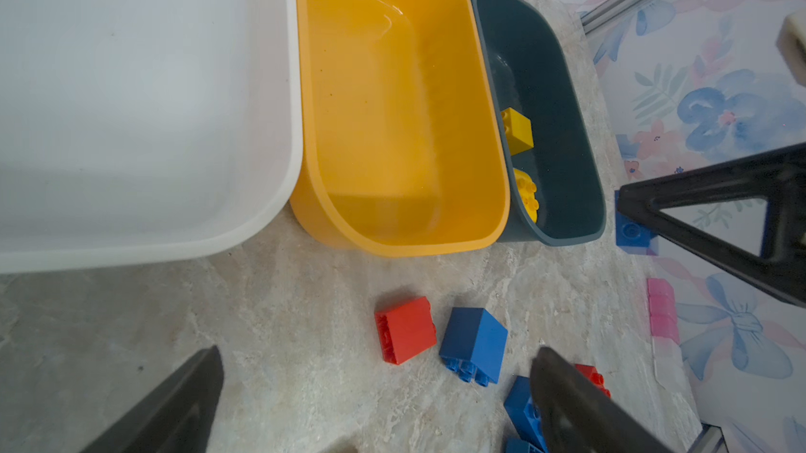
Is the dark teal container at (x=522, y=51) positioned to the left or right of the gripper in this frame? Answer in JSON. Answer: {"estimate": "right"}
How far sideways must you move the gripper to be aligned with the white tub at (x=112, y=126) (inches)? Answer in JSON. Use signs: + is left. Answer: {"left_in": 5.3}
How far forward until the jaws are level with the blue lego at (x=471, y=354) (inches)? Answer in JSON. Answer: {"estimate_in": 3.6}
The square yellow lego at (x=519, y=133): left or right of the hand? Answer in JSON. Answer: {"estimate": "right"}
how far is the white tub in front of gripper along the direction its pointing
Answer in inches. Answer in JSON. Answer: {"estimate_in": 4.0}
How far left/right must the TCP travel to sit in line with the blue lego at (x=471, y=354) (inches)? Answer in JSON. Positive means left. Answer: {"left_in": -2.7}
